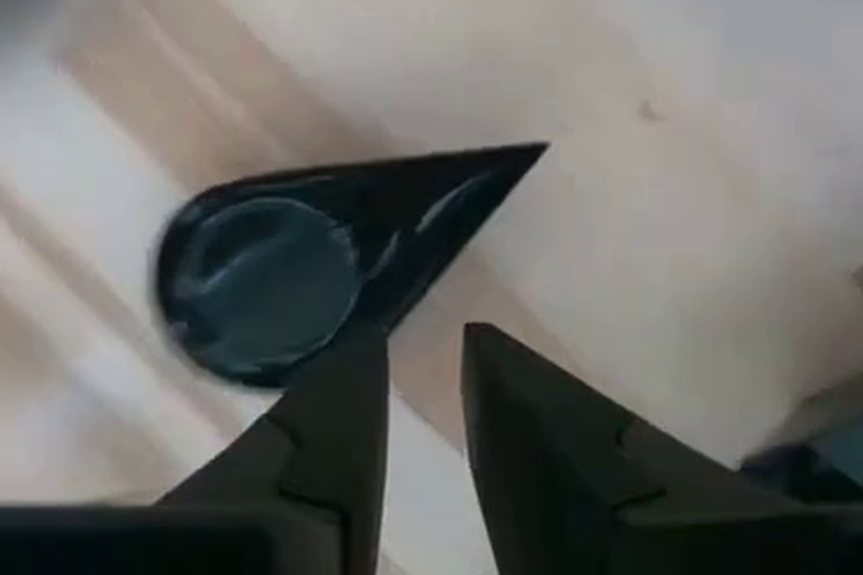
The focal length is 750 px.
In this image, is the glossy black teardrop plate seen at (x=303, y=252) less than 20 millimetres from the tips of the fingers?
No.
